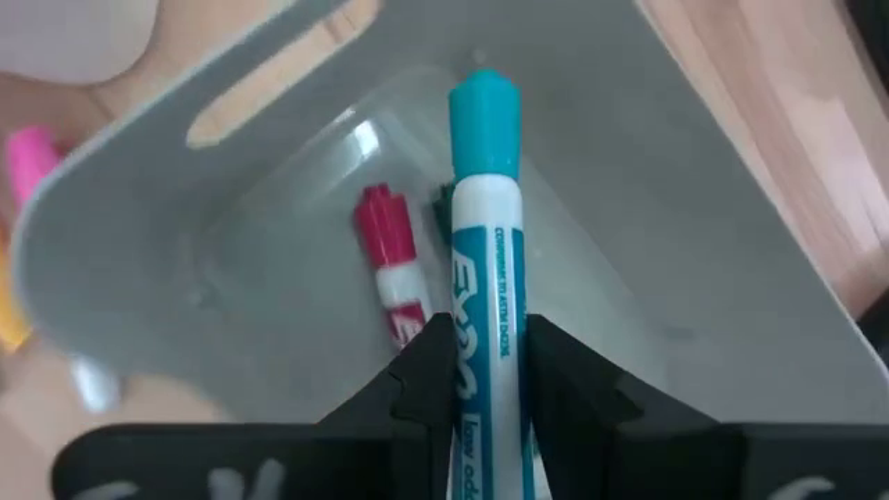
Suppose the pink marker at pixel [389, 264] and the teal marker at pixel [485, 236] were shifted, keeping their distances from the camera, so it looked straight through both. Which would be at the back, the teal marker at pixel [485, 236] or the pink marker at pixel [389, 264]? Return JSON.
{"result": "the pink marker"}
Of the teal marker at pixel [485, 236] and the pink marker at pixel [389, 264], is the teal marker at pixel [485, 236] the one that isn't nearer the camera? Return JSON.
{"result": "no"}
